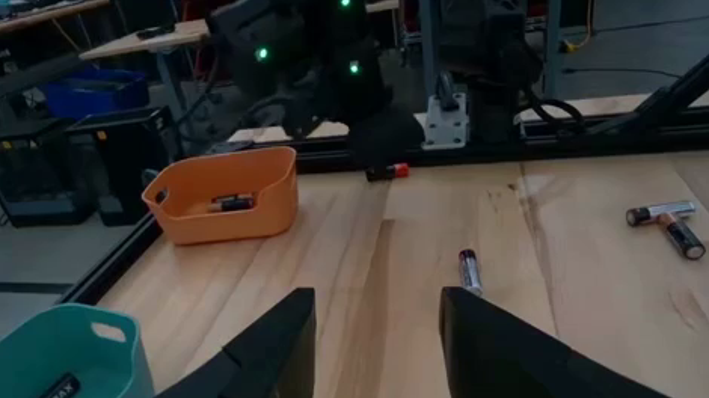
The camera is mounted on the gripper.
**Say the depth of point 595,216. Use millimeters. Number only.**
439

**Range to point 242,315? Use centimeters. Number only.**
38.9

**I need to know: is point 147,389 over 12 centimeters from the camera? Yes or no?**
yes

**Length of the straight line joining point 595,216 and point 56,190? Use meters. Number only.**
2.727

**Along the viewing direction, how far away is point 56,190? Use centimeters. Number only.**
249.6

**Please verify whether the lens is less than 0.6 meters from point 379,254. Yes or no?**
yes

